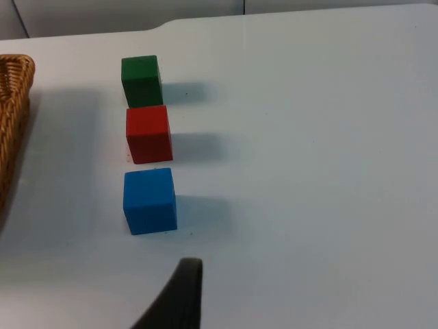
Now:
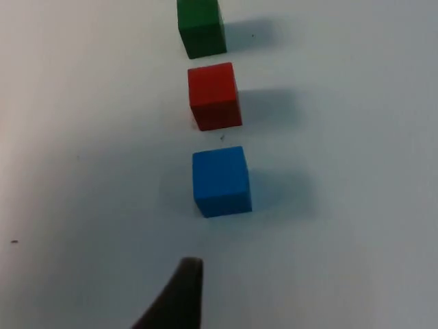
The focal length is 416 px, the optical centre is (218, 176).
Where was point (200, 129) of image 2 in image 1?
[134, 162]
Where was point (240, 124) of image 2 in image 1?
[171, 159]
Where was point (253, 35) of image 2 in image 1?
[187, 94]
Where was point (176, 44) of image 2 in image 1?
[118, 97]
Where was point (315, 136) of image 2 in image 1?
[236, 169]
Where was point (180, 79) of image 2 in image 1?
[120, 123]
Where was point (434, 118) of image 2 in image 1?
[333, 158]
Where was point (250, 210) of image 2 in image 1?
[175, 227]
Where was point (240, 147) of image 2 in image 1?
[169, 168]
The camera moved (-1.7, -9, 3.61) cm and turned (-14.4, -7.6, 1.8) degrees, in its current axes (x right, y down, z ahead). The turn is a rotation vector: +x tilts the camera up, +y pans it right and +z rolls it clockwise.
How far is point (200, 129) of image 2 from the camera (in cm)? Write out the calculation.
In image 1: (134, 162)
Lens distortion: small
With the camera's turn undone = (134, 162) rotated by (14.4, 7.6, -1.8) degrees = (186, 57)
Shift in y = 57 - 129 = -72 px
Pixels from centre = 57 - 176 = -119 px
Depth = (focal length * move down - pixels from centre * move ahead) / shift = (416 * (-9) - (-119) * 3.61) / (-72) = (-3744 - (-429.59)) / (-72) = -3314.41 / (-72) = 46.0 cm
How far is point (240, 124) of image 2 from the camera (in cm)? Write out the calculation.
In image 1: (171, 159)
Lens distortion: small
With the camera's turn undone = (171, 159) rotated by (14.4, 7.6, -1.8) degrees = (224, 52)
Shift in y = 52 - 124 = -72 px
Pixels from centre = 52 - 176 = -124 px
Depth = (focal length * move down - pixels from centre * move ahead) / shift = (416 * (-9) - (-124) * 3.61) / (-72) = (-3744 - (-447.64)) / (-72) = -3296.36 / (-72) = 45.8 cm
